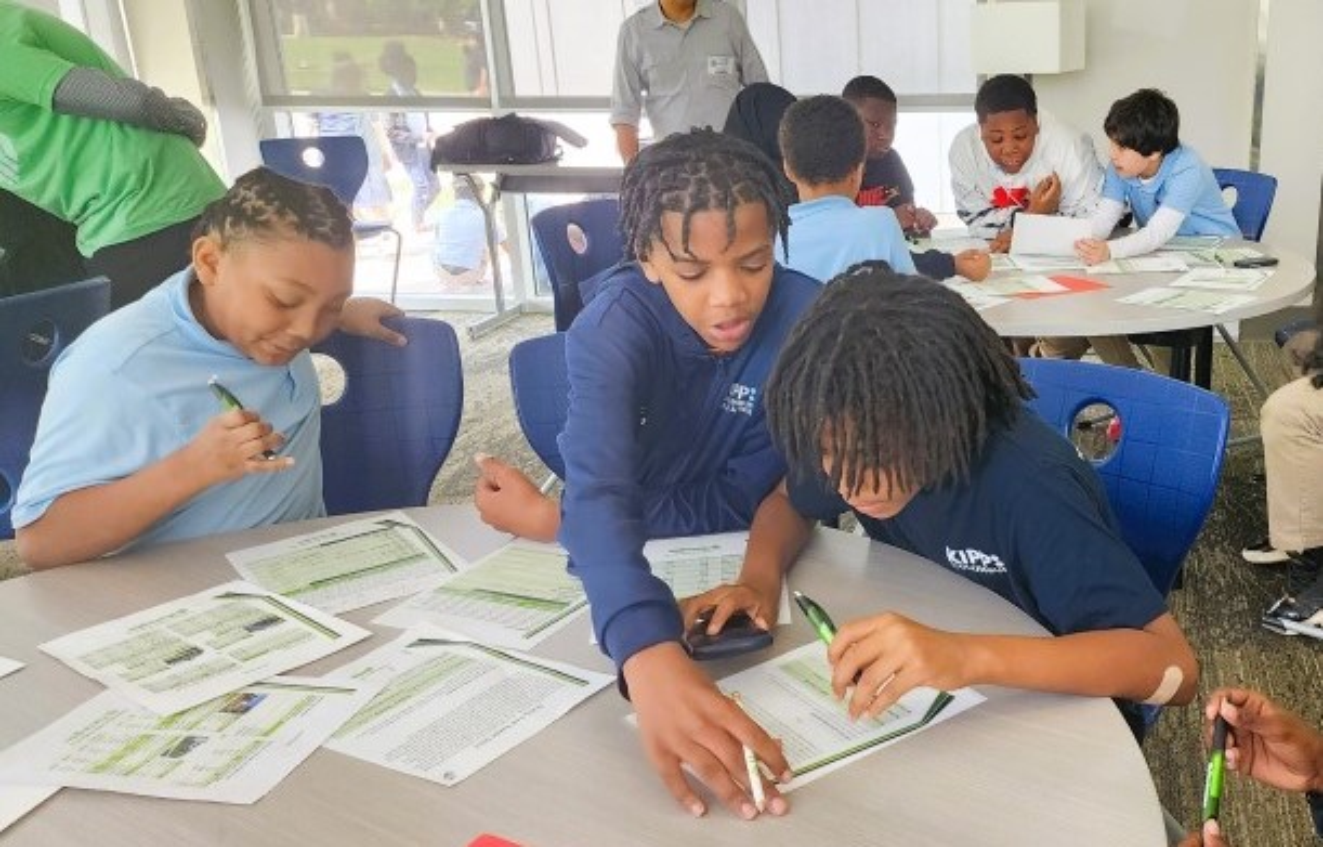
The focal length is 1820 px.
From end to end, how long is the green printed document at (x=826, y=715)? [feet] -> 0.8
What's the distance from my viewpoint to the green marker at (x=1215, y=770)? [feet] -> 5.4
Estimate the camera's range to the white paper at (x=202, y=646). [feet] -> 6.3
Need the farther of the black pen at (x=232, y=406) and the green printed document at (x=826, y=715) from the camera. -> black pen
